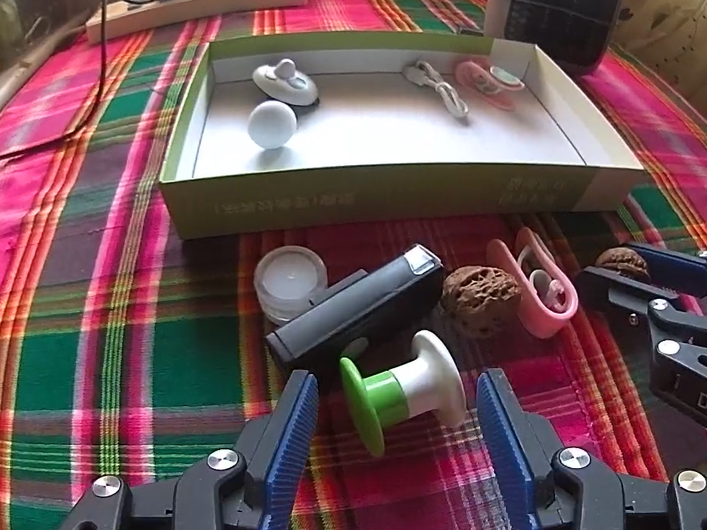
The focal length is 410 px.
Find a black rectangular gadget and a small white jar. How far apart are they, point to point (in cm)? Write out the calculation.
Black rectangular gadget: pixel (356, 309), depth ~ 13.0 cm
Small white jar: pixel (289, 278), depth ~ 14.4 cm
Difference in the image plane ~ 2.7 cm
Depth difference = 14.4 - 13.0 = 1.4 cm
Total distance = sqrt(difference in the image plane**2 + depth difference**2) = sqrt(2.7**2 + 1.4**2) = 3.0 cm
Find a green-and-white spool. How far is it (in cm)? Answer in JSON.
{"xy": [402, 395], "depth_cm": 11.7}
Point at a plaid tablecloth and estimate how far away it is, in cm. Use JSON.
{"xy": [62, 355], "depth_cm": 12.8}
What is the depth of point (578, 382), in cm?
15.3
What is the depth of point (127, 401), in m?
0.125
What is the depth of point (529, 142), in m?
0.243
